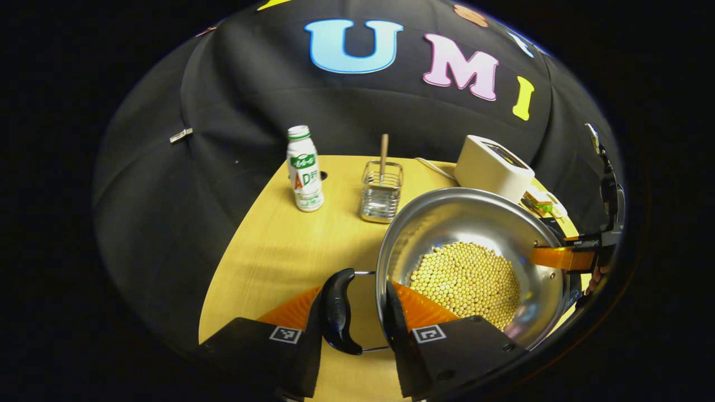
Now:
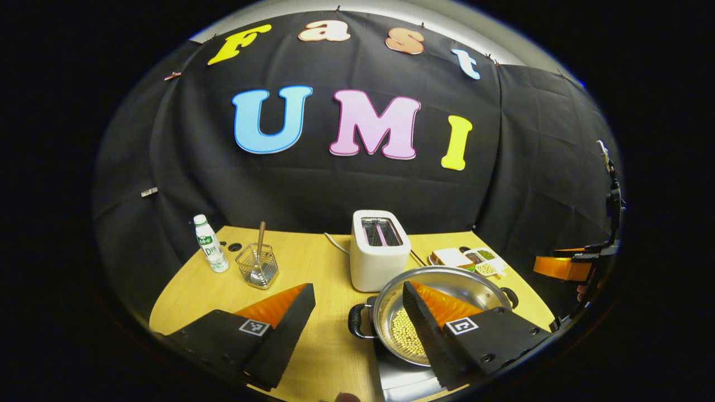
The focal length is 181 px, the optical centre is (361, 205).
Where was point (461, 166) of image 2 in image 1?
[526, 117]
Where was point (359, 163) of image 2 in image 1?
[449, 96]
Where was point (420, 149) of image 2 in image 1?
[499, 95]
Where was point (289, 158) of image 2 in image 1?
[379, 80]
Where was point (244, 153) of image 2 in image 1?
[323, 74]
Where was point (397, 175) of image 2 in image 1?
[481, 112]
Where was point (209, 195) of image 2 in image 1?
[270, 122]
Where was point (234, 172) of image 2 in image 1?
[308, 94]
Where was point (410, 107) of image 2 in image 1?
[490, 61]
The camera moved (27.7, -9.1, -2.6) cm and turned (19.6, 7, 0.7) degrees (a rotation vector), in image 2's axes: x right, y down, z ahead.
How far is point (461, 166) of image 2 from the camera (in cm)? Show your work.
Match in image 1: (526, 117)
Lens distortion: too large to triangulate
Estimated depth ≈ 77.2 cm
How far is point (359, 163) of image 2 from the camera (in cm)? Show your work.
Match in image 1: (449, 96)
Lens distortion: too large to triangulate
Estimated depth ≈ 71.1 cm
